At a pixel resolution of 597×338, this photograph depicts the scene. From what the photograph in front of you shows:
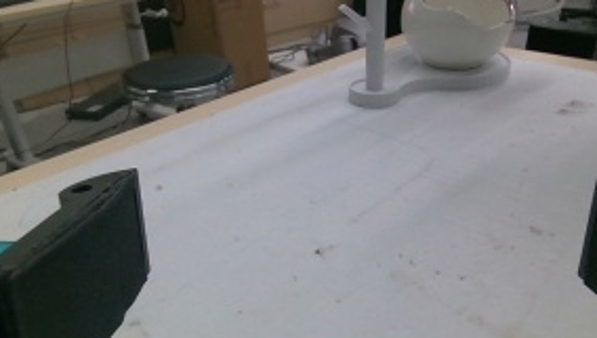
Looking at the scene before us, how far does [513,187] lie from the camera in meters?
0.34

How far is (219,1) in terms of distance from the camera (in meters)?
2.13

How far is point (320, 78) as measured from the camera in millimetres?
591

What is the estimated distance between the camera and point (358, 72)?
60.7 centimetres

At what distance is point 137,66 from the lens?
53.64 inches

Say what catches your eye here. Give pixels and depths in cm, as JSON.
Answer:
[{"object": "white egg-shaped bowl", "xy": [455, 15], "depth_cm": 50.1}]

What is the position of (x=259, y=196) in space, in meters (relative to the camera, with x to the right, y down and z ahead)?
(-0.030, 0.021, 0.355)

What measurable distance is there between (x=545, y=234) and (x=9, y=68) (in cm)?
195.1

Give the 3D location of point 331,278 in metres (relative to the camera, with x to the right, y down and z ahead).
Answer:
(0.020, 0.065, 0.273)

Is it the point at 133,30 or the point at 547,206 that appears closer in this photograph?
the point at 547,206

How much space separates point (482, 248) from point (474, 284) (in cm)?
3.4

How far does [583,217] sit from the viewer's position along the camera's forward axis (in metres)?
0.31

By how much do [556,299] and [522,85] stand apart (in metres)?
0.36

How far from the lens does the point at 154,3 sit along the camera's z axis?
2.06 meters

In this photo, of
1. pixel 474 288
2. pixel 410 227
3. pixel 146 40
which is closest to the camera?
pixel 474 288

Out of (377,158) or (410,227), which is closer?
(410,227)

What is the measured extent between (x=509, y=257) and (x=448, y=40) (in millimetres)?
318

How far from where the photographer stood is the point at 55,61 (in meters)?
1.85
